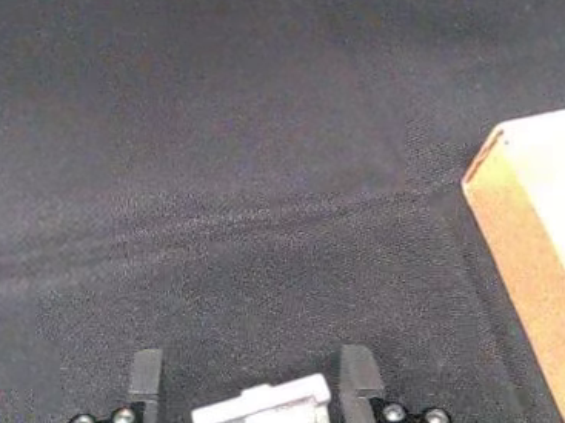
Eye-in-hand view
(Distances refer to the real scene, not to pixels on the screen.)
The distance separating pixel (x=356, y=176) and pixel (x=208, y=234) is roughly 2.4 inches.
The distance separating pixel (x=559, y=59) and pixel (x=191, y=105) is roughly 6.1 inches.
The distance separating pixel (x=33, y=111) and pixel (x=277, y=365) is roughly 5.4 inches.
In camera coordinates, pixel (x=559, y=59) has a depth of 10.4 inches.
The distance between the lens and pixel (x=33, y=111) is 9.2 inches.
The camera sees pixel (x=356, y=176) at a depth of 9.1 inches.
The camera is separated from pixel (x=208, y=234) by 8.6 inches.
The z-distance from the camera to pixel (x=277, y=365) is 7.9 inches.
